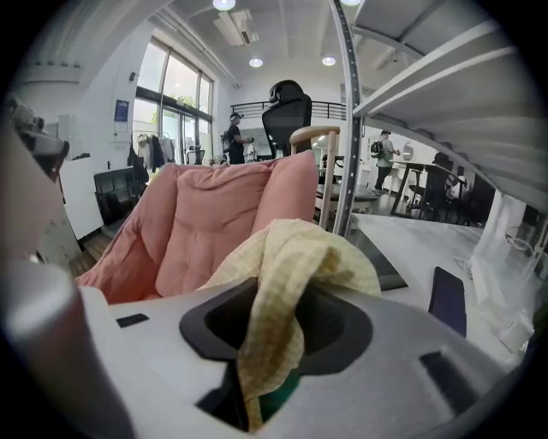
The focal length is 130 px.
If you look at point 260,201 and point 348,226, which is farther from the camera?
point 348,226

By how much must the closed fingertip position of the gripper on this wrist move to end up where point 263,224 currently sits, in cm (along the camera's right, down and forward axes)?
(-2.1, -3.5, 17.9)

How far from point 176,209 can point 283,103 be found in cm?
92.3

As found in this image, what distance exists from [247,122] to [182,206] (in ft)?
21.520

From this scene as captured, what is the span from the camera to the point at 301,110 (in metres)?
0.682

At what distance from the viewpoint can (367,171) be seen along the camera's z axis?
147.03 inches

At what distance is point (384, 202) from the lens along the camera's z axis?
2.224 m

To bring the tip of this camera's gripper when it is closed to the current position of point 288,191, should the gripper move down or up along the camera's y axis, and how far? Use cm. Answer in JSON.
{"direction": "up", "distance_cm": 10.3}

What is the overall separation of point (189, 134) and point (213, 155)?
1.485 m

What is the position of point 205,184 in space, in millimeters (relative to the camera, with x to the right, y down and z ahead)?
(-224, -101, 381)

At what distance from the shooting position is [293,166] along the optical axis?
0.962 ft

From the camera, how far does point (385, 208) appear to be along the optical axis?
1.887 meters

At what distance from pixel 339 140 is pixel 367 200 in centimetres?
587.6

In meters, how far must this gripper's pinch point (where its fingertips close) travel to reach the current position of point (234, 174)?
0.335

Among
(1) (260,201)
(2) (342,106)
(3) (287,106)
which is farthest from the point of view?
(2) (342,106)

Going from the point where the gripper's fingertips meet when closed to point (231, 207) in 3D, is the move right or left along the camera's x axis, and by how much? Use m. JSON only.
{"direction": "left", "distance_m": 0.120}

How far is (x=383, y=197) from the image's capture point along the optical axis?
8.593ft

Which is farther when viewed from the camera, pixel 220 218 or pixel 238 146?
pixel 238 146

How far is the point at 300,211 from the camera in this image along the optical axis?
239 millimetres

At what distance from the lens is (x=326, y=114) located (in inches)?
182.69

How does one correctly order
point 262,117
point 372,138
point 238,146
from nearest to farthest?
point 262,117
point 238,146
point 372,138

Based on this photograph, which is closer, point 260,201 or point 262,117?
point 260,201

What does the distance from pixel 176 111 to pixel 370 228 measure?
5.126 metres

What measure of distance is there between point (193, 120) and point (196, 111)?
1.170ft

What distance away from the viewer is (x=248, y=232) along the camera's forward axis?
1.166 feet

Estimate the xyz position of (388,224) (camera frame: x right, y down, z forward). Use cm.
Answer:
(41.1, 2.9, 38.5)

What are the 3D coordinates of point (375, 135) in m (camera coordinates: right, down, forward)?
(3.444, -2.803, 3.376)
